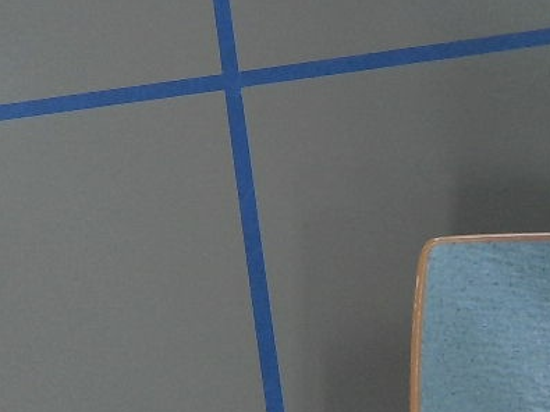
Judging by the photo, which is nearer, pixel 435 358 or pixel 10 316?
pixel 435 358

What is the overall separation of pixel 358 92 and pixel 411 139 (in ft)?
0.139

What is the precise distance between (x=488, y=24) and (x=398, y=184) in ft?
0.371

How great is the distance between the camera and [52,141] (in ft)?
1.268

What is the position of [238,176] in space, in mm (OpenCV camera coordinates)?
(-22, -18, 385)

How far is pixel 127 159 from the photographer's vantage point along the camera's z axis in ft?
1.265

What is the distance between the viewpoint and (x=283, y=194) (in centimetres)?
38.4

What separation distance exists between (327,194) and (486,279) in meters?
0.105

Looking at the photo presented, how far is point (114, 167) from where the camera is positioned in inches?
15.16

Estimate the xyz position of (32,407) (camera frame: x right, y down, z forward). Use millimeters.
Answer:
(-140, 116, 370)

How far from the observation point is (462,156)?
387 mm

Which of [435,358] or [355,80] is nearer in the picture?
[435,358]

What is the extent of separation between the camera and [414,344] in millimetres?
315

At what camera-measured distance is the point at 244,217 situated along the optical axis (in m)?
0.383

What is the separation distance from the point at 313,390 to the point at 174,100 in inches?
7.45

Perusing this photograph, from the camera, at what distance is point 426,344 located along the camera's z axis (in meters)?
0.314

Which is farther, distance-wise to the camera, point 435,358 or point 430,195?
point 430,195

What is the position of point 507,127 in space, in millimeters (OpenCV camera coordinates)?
(138, -47, 389)

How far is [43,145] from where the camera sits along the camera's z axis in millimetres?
386

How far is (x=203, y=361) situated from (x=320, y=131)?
0.497 feet

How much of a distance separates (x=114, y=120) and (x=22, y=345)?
0.144 meters
